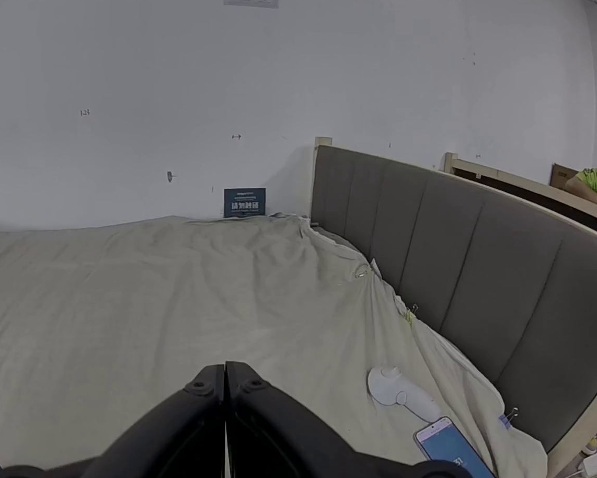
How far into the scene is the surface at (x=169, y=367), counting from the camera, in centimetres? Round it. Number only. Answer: 43
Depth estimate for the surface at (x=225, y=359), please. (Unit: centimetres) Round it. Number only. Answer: 47
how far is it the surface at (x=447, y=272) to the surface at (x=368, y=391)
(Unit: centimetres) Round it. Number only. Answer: 27
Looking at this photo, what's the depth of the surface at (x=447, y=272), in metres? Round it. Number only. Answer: 0.54
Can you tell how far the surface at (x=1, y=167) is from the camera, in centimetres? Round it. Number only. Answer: 78
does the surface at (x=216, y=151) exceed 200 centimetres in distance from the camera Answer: no
